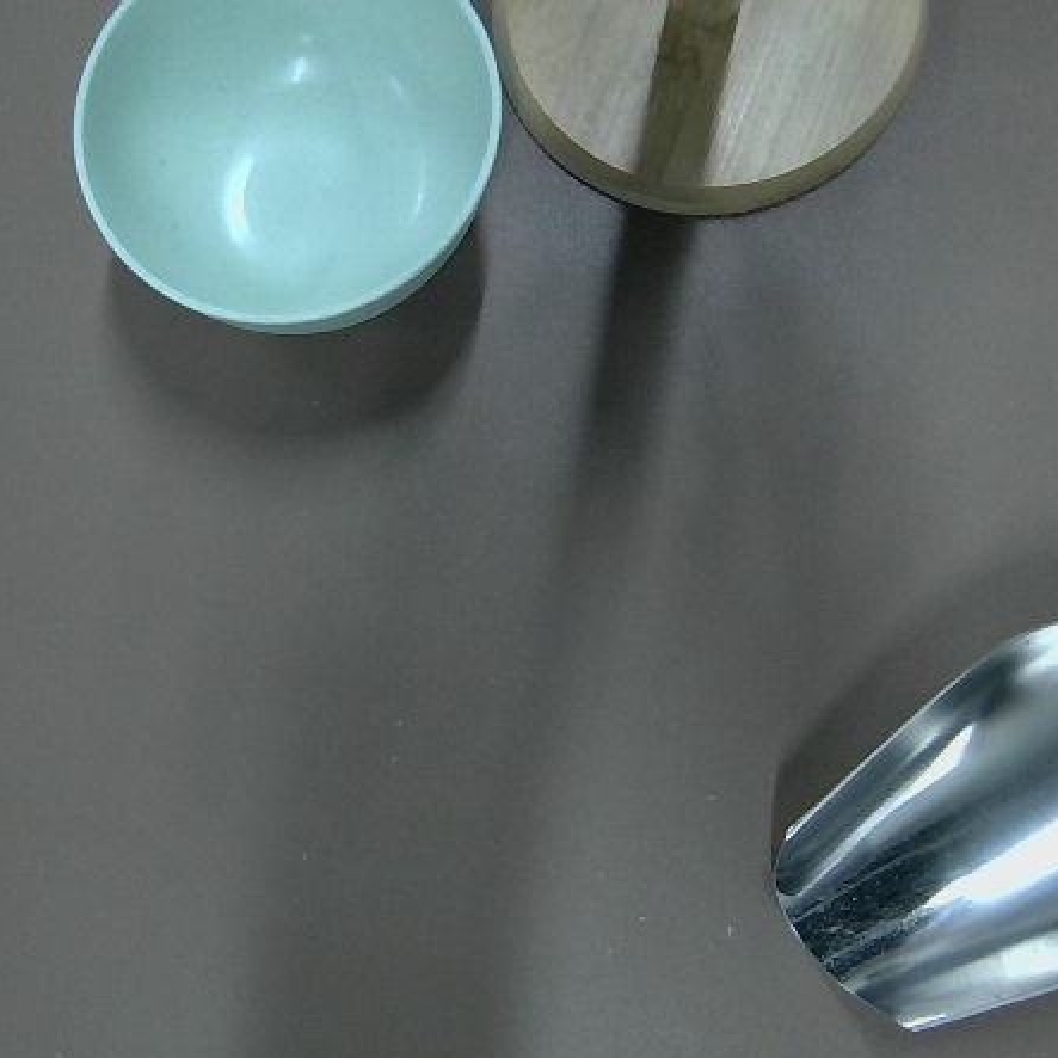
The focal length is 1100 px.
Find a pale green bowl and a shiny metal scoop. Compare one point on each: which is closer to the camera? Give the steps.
Pale green bowl: pixel (283, 156), depth ≈ 38.9 cm
Shiny metal scoop: pixel (1020, 849), depth ≈ 33.0 cm
Compare the depths: 33.0 < 38.9
Closer: shiny metal scoop
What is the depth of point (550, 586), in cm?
37.1
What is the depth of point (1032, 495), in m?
0.360
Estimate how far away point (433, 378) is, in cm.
38.4
